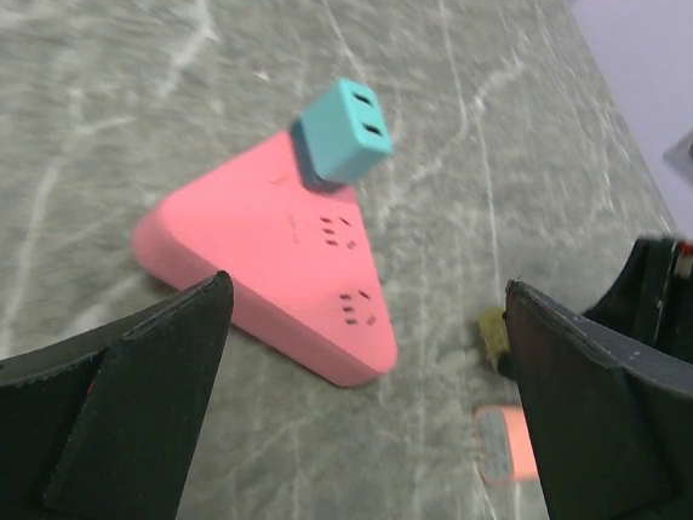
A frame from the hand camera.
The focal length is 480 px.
> Which vertical direction in the frame gets the plug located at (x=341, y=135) over to the pink socket block located at (x=292, y=247)?
down
> Looking at this photo, which direction (right or left) should the gripper shift to avoid the pink socket block located at (x=292, y=247)?
right
> Do your fingertips sit left of the plug?
No.
